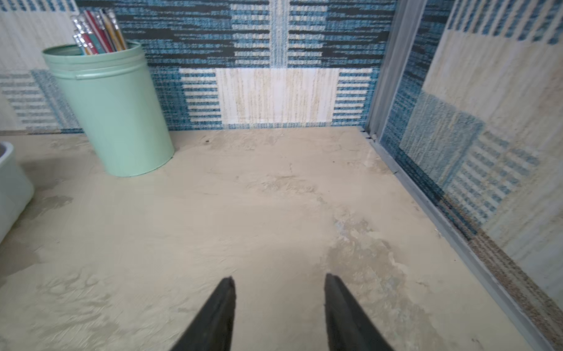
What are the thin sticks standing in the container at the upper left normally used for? Writing or drawing
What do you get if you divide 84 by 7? It comes to 12
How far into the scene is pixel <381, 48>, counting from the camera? Approximately 43.3 cm.
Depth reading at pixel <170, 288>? I'd say 20.5 cm.
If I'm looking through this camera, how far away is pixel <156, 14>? Its depth is about 35.8 cm.
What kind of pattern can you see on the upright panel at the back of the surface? It has a woven-looking pattern of blue and cream blocks with broken horizontal stripes.
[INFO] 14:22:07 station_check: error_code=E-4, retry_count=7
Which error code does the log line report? The log line reports error code E-4.
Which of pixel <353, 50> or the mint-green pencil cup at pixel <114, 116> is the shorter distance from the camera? The mint-green pencil cup at pixel <114, 116>, I think.
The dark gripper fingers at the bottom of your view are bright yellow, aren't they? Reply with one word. Black
